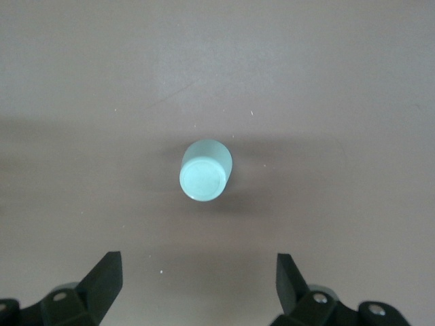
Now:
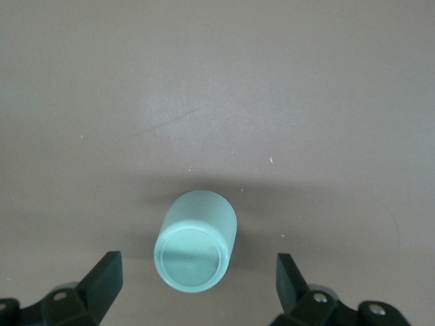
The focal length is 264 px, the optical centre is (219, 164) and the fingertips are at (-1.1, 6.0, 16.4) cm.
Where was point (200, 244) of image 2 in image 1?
[207, 171]
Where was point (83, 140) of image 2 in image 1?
[116, 112]
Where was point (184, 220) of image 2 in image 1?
[195, 157]
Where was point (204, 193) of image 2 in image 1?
[207, 140]
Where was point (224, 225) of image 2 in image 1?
[222, 159]
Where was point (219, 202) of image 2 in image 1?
[218, 145]
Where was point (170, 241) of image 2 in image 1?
[188, 171]
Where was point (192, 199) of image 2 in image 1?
[199, 143]
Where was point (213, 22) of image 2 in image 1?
[200, 12]
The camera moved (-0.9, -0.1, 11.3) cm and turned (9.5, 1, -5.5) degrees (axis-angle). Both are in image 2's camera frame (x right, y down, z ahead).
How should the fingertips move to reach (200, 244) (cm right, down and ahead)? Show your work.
In image 1: (207, 171)
Lens distortion: small
With the camera's turn undone = (207, 171) rotated by (-9.5, -1, 5.5) degrees = (199, 214)
Disparity in y = 214 - 244 = -30 px
Pixels from centre = 214 - 164 = 50 px
Depth = (focal length * move down - pixels from centre * move ahead) / disparity = (264 * (-0.1) - 50 * 11.3) / (-30) = (-26.4 - 565) / (-30) = -591.4 / (-30) = 19.7 cm
Right of the camera = (x - centre x) * depth / focal length = (200 - 219) * 19.7 / 264 = -1.4 cm
Down from the camera = (y - centre y) * depth / focal length = (244 - 164) * 19.7 / 264 = 6.0 cm
From the fingertips = (right, down, depth) - fingertips = (-1.4, 6.0, 19.7) - (-1.1, 6.0, 16.4) = (-0.3, 0.0, 3.3) cm
If I closed now, would that point be between the fingertips? no
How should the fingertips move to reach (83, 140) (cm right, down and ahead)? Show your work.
In image 1: (116, 112)
Lens distortion: small
With the camera's turn undone = (116, 112) rotated by (-9.5, -1, 5.5) degrees = (116, 147)
Disparity in x = 116 - 83 = 33 px
Pixels from centre = 116 - 219 = -103 px
Depth = (focal length * move right - pixels from centre * move ahead) / disparity = (264 * (-0.9) - (-103) * 11.3) / 33 = (-237.6 - (-1163.9)) / 33 = 926.3 / 33 = 28.1 cm
Right of the camera = (x - centre x) * depth / focal length = (83 - 219) * 28.1 / 264 = -14.5 cm
Down from the camera = (y - centre y) * depth / focal length = (140 - 164) * 28.1 / 264 = -2.6 cm
From the fingertips = (right, down, depth) - fingertips = (-14.5, -2.6, 28.1) - (-1.1, 6.0, 16.4) = (-13.4, -8.6, 11.7) cm
If I closed now, would that point be between the fingertips? no
